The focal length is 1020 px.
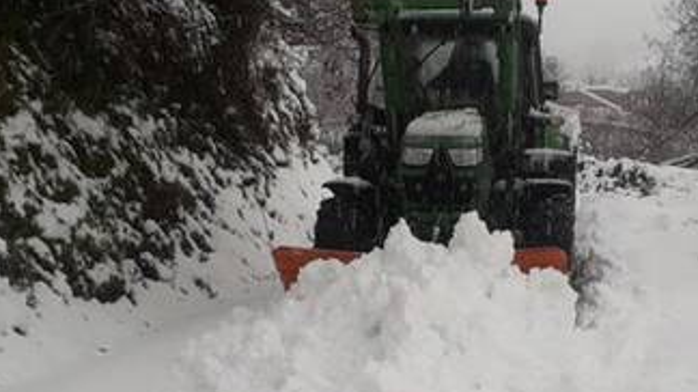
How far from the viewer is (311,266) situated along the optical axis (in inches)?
278

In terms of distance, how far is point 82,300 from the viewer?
24.5ft

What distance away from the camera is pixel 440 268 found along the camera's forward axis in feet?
21.8

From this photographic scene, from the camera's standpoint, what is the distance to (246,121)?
11438 millimetres

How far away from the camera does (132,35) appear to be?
9434 mm

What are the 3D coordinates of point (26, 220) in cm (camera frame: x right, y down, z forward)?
(-225, 18, 735)

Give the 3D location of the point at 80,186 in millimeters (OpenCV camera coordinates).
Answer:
(-2082, -64, 8161)

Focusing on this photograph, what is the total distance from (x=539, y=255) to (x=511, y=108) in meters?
1.96

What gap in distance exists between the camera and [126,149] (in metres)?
9.00

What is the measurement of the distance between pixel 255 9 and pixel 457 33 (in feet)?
7.82

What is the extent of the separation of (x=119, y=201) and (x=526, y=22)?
367 centimetres

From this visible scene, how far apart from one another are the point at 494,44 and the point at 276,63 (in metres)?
5.84

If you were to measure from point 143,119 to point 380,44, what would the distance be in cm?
239

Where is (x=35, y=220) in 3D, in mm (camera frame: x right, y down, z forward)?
(-2221, 187, 7446)

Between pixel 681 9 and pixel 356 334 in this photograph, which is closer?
pixel 356 334

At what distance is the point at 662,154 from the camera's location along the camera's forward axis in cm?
3538

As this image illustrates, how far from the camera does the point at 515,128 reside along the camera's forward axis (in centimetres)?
879

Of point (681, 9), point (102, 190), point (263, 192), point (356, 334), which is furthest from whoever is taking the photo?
point (681, 9)

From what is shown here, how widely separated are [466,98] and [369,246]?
1523 mm

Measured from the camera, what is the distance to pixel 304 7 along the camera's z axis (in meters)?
12.6

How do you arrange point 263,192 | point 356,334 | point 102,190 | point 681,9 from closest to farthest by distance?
point 356,334, point 102,190, point 263,192, point 681,9

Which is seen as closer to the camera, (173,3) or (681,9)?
(173,3)

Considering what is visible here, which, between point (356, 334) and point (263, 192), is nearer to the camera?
point (356, 334)
